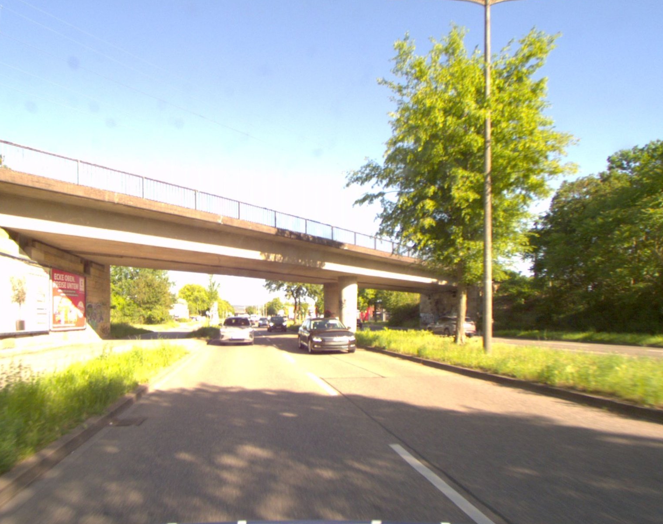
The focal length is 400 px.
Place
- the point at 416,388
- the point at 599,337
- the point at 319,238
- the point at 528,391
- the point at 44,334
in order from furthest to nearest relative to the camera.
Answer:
the point at 599,337 > the point at 319,238 > the point at 44,334 > the point at 416,388 > the point at 528,391

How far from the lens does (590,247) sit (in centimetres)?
3501

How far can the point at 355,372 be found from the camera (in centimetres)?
1209

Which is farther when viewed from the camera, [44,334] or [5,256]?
[44,334]

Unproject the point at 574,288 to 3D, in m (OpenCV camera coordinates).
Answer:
(19.22, 2.60, 38.25)

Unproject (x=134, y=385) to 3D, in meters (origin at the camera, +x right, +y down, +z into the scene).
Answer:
(-4.21, 2.60, 7.57)

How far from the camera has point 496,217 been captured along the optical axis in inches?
598

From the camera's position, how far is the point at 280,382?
10.1 m

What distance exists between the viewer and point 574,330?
36623 millimetres

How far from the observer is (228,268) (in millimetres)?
24316

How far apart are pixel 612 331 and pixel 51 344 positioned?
3709cm

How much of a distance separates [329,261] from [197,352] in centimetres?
1169

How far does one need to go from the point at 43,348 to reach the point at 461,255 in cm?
1644

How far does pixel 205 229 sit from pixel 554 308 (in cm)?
3271

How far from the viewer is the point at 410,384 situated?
33.2 feet

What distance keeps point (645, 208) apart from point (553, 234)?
10084 millimetres

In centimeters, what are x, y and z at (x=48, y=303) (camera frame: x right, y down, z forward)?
(-1146, 153, 1404)

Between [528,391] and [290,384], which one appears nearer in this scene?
[528,391]

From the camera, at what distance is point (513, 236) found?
16.6m

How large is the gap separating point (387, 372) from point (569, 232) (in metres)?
31.4

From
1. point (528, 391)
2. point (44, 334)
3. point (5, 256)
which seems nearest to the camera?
point (528, 391)

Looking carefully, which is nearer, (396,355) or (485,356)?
(485,356)

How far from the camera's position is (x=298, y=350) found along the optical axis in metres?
19.7
